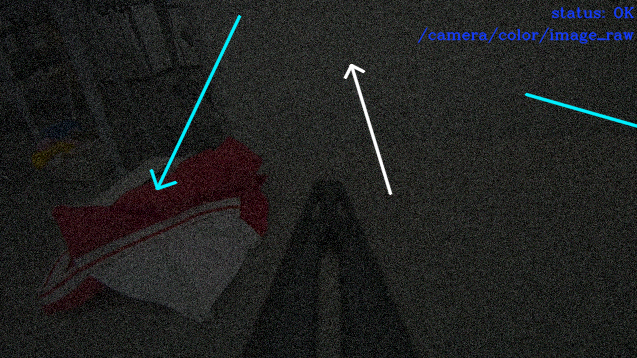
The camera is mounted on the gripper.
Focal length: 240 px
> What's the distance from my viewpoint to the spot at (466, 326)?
19.6 cm
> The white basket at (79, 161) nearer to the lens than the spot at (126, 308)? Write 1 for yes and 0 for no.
0
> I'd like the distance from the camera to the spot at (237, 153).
28.0 cm
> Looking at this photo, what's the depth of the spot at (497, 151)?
40.7 cm
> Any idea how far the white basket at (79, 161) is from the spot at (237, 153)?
119.3 cm
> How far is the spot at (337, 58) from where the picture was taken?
58.0 cm
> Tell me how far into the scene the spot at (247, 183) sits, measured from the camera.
28.1 cm
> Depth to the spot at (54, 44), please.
179.0 cm
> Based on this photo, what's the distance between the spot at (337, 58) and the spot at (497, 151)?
39.0 cm
